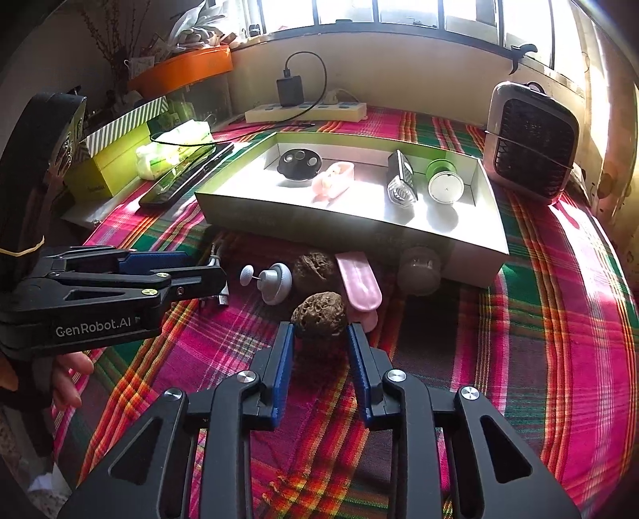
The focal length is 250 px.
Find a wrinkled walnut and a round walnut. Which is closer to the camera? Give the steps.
Wrinkled walnut: at (316, 272), depth ≈ 13.9 cm
Round walnut: at (320, 316), depth ≈ 11.8 cm
Compare the depths: 11.8 < 13.9
Closer to the camera: round walnut
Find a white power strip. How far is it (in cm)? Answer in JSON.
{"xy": [351, 112], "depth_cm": 37.8}
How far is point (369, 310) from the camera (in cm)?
11.9
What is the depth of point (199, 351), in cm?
13.5
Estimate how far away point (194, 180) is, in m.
0.281
